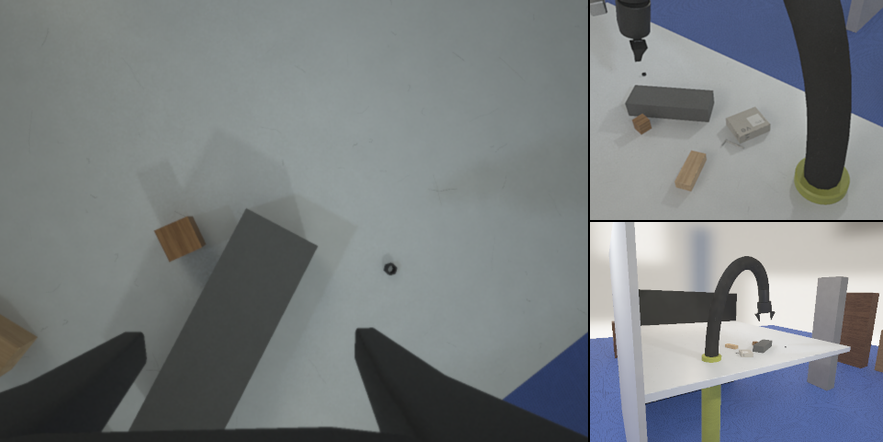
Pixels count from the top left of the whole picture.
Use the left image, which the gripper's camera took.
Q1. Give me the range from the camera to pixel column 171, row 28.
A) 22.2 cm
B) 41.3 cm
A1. A

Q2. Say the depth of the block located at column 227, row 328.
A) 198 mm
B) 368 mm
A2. A

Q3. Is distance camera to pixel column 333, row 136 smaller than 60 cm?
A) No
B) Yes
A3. B

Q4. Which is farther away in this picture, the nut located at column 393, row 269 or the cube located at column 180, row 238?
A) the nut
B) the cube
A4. A

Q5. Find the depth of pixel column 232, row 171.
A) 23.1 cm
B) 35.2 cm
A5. A

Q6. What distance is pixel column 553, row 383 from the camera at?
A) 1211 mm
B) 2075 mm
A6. A

